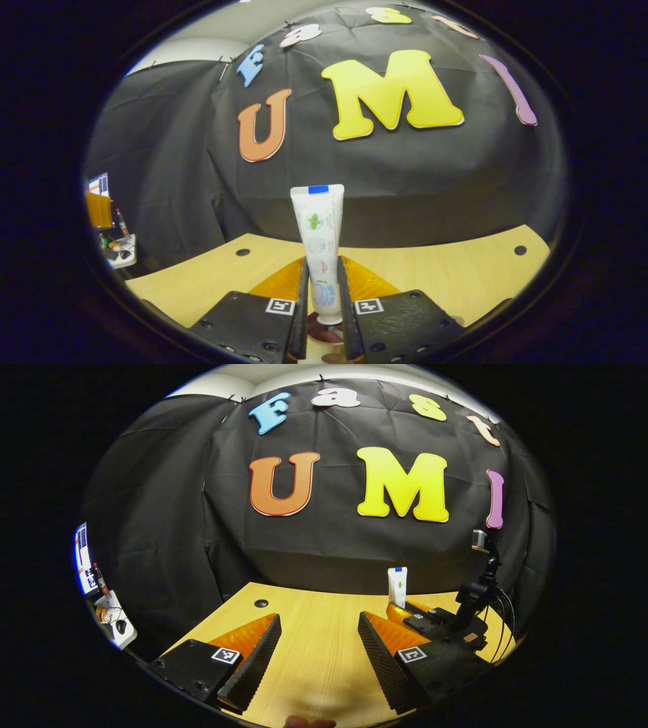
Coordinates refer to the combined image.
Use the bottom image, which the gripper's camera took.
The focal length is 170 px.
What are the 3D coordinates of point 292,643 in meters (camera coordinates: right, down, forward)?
(-0.085, 0.291, 0.378)

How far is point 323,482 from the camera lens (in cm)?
55.5

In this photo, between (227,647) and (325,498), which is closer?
(227,647)

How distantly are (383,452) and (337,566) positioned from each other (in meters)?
0.535

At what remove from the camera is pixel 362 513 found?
0.558m

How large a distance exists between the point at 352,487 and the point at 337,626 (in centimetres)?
53.9

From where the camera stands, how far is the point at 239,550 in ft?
2.242

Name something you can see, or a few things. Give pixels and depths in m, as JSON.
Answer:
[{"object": "wooden desktop", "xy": [315, 617], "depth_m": 0.502}]

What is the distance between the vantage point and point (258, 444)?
1.796 feet

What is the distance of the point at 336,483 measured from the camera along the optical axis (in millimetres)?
546

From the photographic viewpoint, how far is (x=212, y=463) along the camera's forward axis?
523mm

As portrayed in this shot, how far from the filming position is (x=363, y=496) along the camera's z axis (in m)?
0.540

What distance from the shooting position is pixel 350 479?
532 millimetres

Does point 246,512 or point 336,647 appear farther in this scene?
point 246,512

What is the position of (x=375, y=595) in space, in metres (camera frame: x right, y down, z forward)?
(0.223, 0.218, 0.638)

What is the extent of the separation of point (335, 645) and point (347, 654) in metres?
0.048

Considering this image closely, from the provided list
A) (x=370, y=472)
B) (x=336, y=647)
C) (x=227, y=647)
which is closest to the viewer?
(x=227, y=647)

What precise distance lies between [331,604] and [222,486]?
2.423ft
